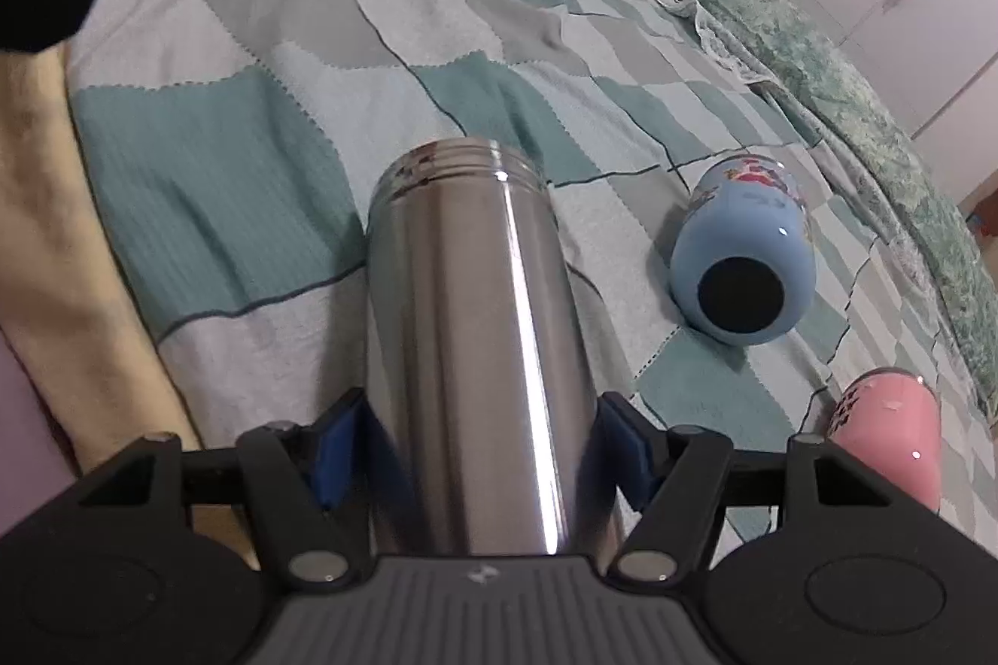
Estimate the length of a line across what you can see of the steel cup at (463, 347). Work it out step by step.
Actual span ≈ 5.1 cm
Endpoints: (366, 352), (582, 343)
Span in pixels = √((582 − 366)² + (352 − 343)²) = 216 px
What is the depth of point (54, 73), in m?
0.153
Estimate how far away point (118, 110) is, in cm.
15.9
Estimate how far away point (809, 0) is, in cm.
164.7
